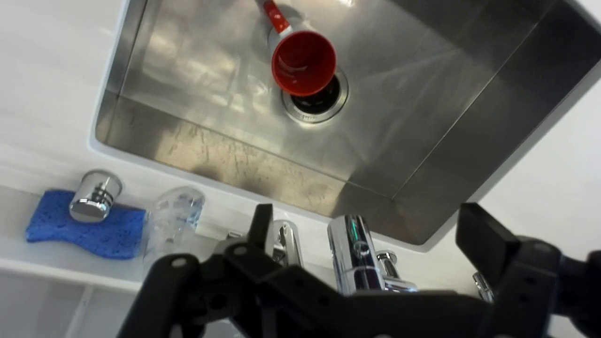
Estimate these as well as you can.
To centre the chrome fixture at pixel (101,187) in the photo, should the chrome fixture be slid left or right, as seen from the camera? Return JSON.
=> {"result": "right"}
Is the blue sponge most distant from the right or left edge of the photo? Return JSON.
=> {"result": "right"}
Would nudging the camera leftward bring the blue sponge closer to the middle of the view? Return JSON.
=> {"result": "yes"}
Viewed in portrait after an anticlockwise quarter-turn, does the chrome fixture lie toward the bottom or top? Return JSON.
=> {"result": "bottom"}
